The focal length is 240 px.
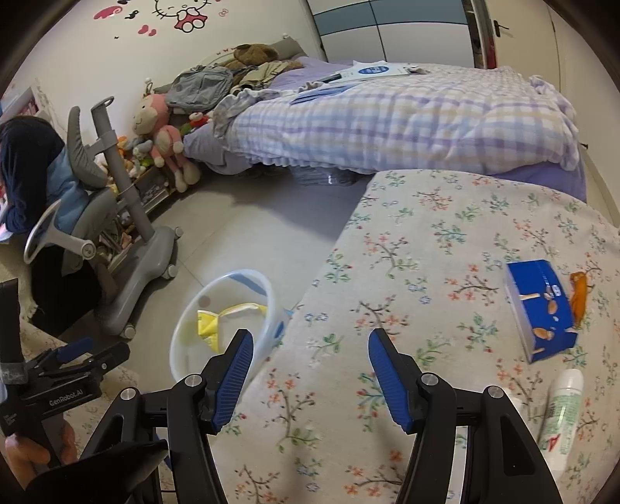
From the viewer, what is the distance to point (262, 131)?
0.682m

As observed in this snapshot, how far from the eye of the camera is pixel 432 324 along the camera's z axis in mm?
199

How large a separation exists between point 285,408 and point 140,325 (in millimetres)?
888

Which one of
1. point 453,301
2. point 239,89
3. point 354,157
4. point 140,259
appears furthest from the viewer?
point 239,89

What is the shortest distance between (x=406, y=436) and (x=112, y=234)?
1.725 meters

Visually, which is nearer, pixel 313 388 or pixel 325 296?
pixel 313 388

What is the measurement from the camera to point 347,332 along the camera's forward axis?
0.221 m

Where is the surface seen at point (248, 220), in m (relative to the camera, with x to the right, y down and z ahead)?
(-0.268, -0.222, 0.970)

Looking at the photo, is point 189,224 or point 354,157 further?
point 189,224

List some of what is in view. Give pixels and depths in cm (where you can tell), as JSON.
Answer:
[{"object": "bed", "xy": [407, 120], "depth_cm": 38.2}, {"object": "orange wrapper", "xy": [579, 297]}, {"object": "bench", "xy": [446, 240], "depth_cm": 24.9}, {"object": "blue snack box", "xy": [541, 310]}]

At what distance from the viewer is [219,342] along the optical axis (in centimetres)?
27.4

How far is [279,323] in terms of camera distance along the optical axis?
0.833 feet

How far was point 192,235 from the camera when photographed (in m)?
1.050

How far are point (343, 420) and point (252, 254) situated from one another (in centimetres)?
72.2

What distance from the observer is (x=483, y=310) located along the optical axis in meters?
0.188

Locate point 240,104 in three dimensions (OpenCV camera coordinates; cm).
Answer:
(-27.6, -64.7, 72.0)

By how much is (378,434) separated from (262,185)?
1171 mm

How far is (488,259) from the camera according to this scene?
215 millimetres
